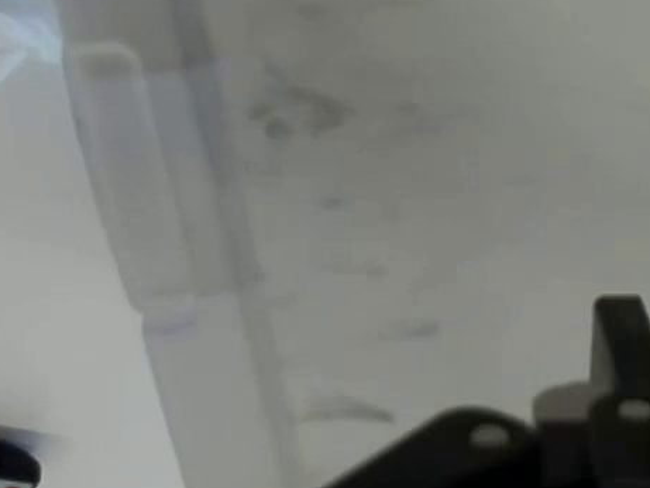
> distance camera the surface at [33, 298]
39.8 cm.
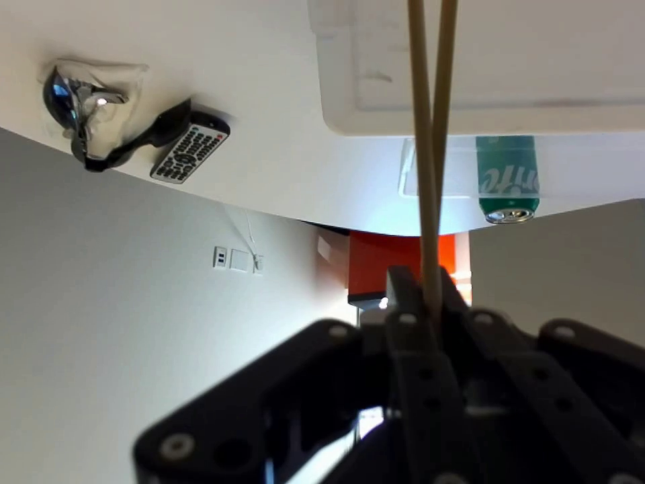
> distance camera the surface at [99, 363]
208.6 cm.
